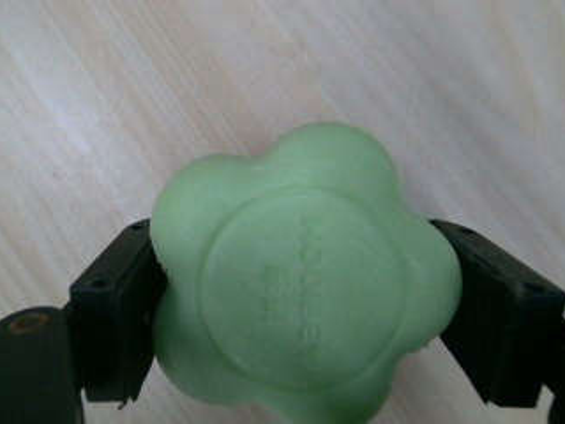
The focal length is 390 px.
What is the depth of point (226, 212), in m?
0.070
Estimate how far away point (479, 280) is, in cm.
7.5
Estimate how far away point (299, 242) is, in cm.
6.8
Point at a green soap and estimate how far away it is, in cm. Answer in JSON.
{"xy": [313, 290], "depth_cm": 6.8}
